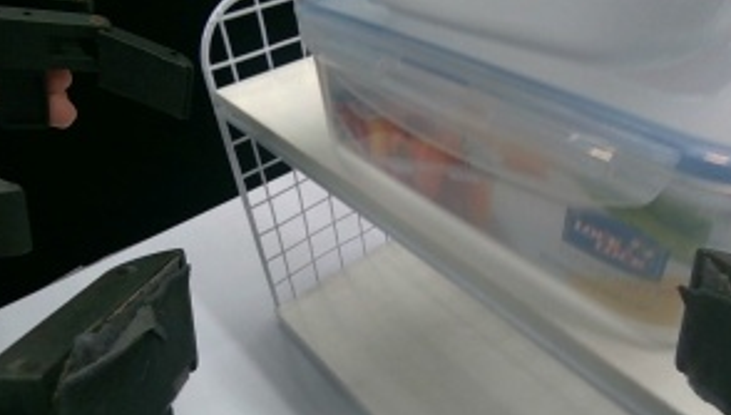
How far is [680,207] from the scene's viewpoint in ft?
0.41

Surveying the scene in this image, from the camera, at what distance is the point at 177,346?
0.274 ft

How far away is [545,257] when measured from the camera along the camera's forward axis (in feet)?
0.55

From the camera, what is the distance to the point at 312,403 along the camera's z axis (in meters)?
0.38

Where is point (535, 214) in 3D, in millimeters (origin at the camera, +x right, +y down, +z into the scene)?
(52, 2, 164)

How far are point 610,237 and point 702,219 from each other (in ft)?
0.08

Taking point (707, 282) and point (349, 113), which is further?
point (349, 113)

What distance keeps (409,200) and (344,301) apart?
23.5 centimetres

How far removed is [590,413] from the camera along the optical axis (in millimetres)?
331

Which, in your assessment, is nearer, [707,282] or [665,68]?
[707,282]

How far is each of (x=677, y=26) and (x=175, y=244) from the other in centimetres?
50.2

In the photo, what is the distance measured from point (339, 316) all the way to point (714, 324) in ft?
1.19

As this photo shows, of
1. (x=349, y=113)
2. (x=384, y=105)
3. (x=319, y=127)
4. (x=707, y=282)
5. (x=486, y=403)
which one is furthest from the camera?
(x=486, y=403)

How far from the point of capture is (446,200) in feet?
0.66

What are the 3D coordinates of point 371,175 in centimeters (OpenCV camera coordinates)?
(0.3, -1.4, 23.7)

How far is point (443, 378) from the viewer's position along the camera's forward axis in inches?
14.44

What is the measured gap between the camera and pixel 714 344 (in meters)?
0.08

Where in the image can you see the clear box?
(610, 155)
